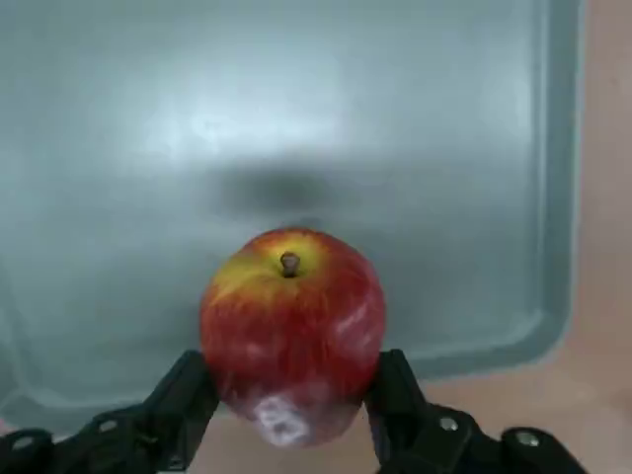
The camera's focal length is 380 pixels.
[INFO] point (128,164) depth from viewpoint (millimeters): 205
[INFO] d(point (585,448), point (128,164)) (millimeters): 365
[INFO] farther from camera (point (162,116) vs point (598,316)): point (598,316)
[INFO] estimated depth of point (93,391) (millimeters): 232
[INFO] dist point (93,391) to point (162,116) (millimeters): 171
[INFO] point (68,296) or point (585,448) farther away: point (585,448)
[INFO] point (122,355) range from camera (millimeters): 229
